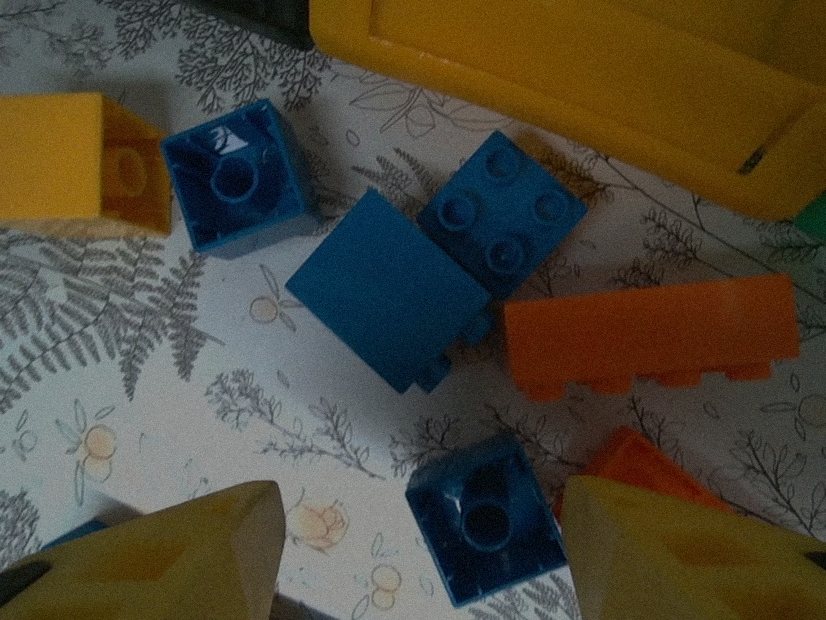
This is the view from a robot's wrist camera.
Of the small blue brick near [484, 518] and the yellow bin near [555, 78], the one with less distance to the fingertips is the small blue brick.
